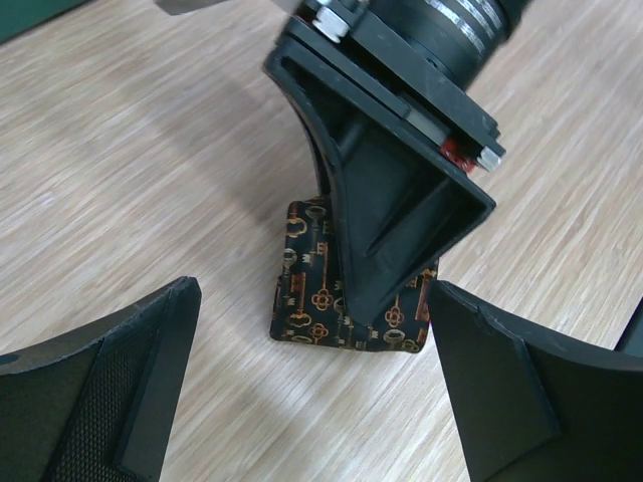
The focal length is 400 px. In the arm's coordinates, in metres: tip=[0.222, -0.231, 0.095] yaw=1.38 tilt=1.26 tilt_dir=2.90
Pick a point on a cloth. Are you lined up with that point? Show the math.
Cloth: at (308, 315)
Spot straight below the gripper: (301, 314)
Gap right in the image ≈ 0.004 m
Gap up in the image ≈ 0.000 m
Image right, in the arm's axes = (cos(yaw), sin(yaw)) = (cos(1.38), sin(1.38)) = (0.190, 0.982)
Image up, in the arm's axes = (-sin(yaw), cos(yaw)) = (-0.982, 0.190)
Move = gap right × image right + gap up × image up = 0.004 × (0.190, 0.982) + 0.000 × (-0.982, 0.190) = (0.001, 0.004) m
Goal = tip + move = (0.222, -0.231) + (0.001, 0.004) = (0.223, -0.227) m
Length of the move = √(0.001² + 0.004²) = 0.004 m
Lined up (within 0.02 m)? 0.004 < 0.02, so yes
